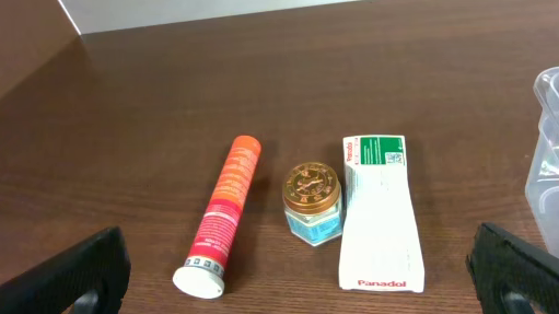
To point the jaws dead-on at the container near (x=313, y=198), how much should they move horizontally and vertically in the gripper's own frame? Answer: The gripper should go 8mm right and 79mm down.
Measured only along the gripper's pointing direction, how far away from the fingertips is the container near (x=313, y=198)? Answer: That'd be 119mm.
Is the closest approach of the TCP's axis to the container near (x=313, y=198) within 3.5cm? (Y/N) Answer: N.
